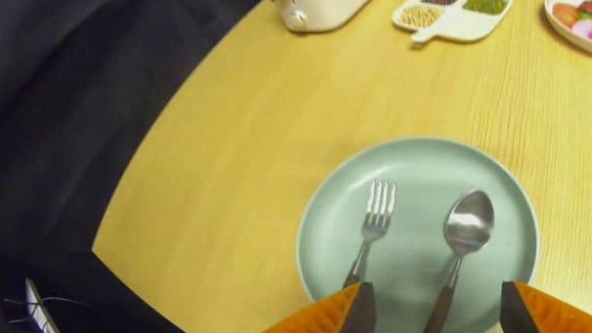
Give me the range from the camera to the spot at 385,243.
About 274mm
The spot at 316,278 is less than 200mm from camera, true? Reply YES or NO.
NO
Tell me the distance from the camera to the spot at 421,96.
About 352mm
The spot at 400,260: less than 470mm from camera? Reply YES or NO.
YES
